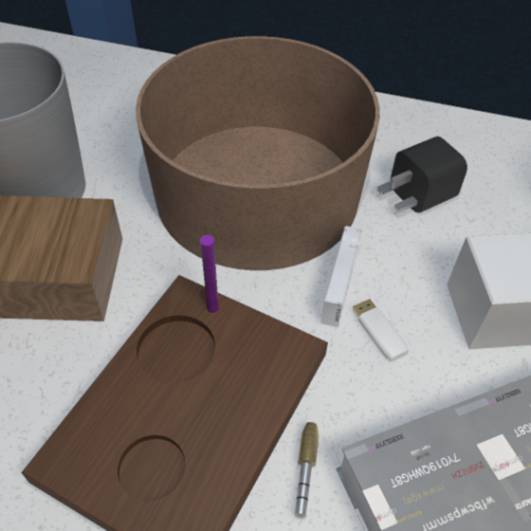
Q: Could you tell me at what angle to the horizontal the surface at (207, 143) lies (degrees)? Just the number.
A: 0
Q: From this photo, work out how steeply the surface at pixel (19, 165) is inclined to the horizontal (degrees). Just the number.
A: 87
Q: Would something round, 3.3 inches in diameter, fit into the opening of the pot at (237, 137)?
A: yes
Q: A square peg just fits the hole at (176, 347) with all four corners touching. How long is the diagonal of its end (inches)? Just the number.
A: 1.9
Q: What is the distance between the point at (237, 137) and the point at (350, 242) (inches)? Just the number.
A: 6.5
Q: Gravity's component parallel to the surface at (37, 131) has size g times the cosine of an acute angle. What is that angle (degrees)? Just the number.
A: 3
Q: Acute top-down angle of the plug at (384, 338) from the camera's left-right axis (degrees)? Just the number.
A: 62
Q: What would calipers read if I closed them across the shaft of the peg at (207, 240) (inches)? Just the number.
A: 0.3
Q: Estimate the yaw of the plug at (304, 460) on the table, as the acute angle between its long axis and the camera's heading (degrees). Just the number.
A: 8
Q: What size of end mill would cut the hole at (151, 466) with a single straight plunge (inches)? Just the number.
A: 1.5
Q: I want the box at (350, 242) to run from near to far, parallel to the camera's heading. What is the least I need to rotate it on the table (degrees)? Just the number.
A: 15
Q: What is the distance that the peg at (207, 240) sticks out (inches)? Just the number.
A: 2.6
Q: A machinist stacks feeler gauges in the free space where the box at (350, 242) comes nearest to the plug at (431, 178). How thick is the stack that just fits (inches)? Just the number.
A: 1.9
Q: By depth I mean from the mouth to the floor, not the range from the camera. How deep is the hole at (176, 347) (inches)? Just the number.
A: 0.3
